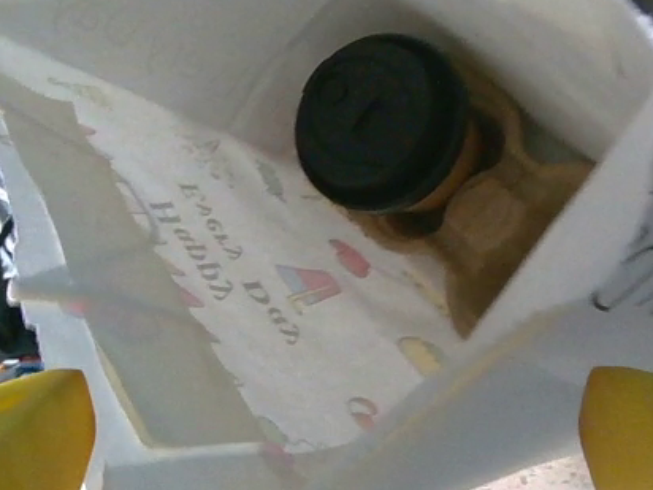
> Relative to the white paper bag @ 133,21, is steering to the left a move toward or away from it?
toward
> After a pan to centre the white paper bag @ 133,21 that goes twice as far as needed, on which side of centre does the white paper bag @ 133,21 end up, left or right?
right
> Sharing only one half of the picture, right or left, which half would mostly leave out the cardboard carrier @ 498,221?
left
